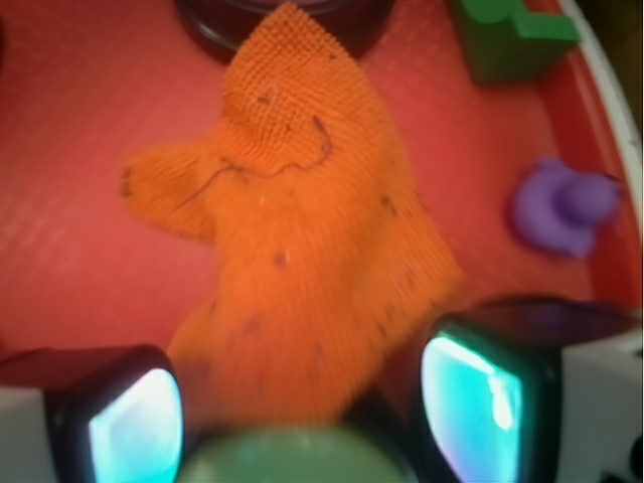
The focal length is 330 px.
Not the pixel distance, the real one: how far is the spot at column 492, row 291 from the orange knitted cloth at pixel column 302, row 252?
Straight line: 84mm.
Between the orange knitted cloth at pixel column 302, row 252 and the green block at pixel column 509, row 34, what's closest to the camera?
The orange knitted cloth is the nearer one.
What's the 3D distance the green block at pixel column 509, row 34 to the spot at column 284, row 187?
approx 97mm
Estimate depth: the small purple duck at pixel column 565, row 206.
Estimated at 107mm.
